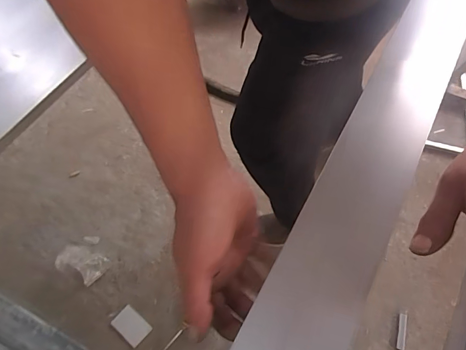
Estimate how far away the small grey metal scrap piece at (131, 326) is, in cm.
105.7
